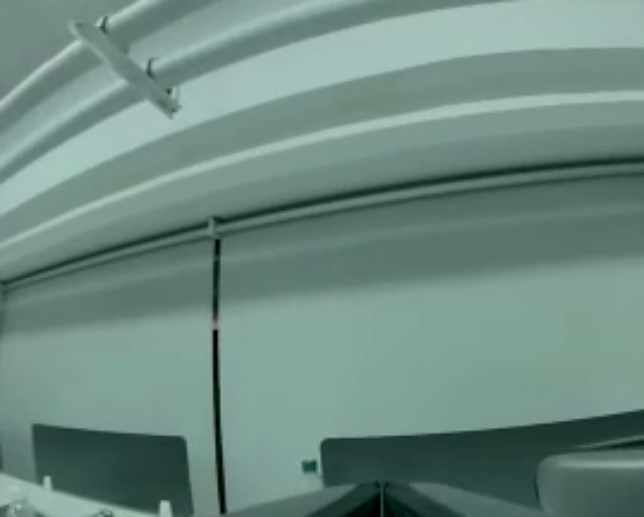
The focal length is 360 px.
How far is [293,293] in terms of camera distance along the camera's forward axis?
1273mm

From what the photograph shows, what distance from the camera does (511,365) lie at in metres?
0.94

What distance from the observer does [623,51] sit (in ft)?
2.68

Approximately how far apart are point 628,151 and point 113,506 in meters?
2.05

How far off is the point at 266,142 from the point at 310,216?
1.002 ft

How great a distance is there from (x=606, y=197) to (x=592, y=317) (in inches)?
16.45

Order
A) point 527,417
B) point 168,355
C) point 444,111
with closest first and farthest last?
1. point 527,417
2. point 444,111
3. point 168,355

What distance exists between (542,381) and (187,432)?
1.26 m

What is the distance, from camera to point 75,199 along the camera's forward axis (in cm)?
159.5

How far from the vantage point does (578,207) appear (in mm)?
1009

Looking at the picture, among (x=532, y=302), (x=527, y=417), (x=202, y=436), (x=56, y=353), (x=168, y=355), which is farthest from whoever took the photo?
(x=56, y=353)

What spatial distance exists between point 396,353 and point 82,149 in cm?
157.0

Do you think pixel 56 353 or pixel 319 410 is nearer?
pixel 319 410

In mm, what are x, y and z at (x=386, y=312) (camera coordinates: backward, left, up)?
(-1131, -206, -172)

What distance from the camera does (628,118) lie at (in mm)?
838

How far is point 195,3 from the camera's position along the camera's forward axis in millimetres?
813

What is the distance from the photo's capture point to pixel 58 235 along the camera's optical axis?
62.27 inches

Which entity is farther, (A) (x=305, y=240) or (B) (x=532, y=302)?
(A) (x=305, y=240)

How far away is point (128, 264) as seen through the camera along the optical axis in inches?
64.08

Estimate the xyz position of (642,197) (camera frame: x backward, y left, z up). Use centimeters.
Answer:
(-93.5, -105.5, 24.1)

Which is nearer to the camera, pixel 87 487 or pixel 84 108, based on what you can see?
pixel 87 487

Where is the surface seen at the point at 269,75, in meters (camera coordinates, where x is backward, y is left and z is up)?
(-1.204, 0.189, 0.629)

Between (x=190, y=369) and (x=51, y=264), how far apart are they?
1161 mm
